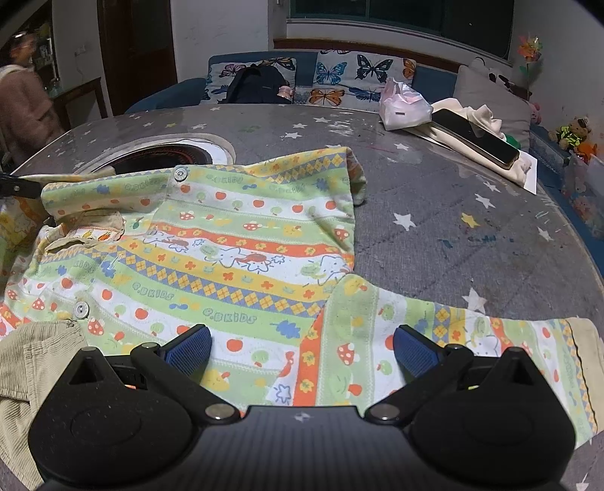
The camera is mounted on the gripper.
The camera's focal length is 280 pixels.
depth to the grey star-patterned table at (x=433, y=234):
22.7 cm
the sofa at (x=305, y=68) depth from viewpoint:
150.3 cm
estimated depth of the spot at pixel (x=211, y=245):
20.3 cm
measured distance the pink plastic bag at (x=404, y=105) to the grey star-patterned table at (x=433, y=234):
26.7 cm
